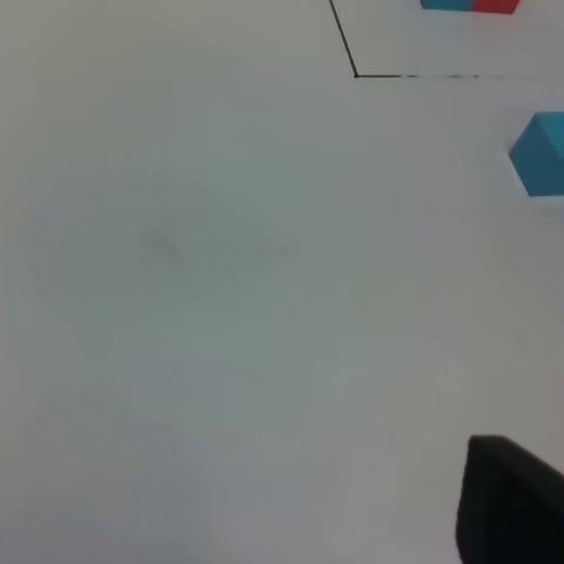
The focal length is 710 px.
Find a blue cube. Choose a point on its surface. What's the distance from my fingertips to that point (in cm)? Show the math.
Where the fingertips would meet: at (233, 460), depth ≈ 12.4 cm
Blue cube: at (549, 152), depth ≈ 44.8 cm
Forward = object depth - fingertip depth = 44.8 - 12.4 = 32.4 cm
Right of the fingertips ≈ 20.5 cm
Down from the fingertips ≈ -11.4 cm
Distance = √(forward² + right² + down²) = √(32.4² + 20.5² + (-11.4)²) = 40.0 cm
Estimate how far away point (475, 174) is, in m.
0.481
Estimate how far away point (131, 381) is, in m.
0.364
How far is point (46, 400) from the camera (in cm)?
35.4
